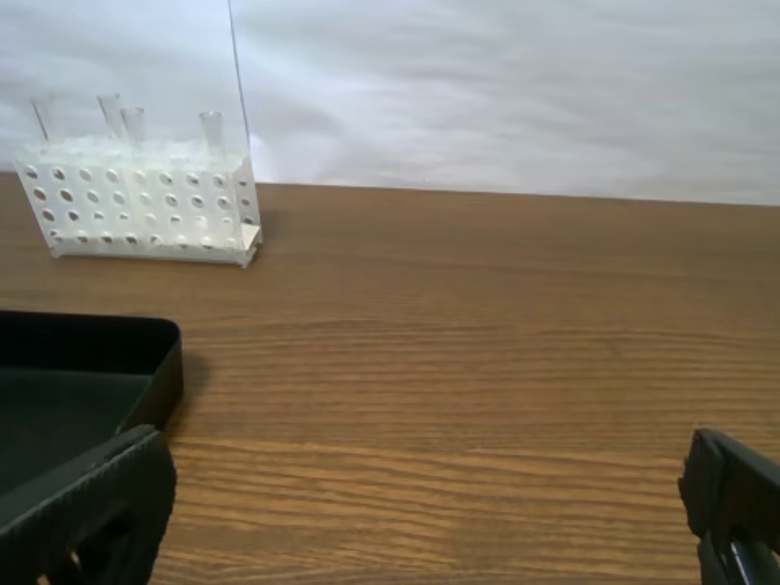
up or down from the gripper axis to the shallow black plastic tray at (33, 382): down
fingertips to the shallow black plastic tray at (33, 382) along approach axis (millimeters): 196
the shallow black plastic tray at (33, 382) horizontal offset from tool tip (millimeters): left by 258
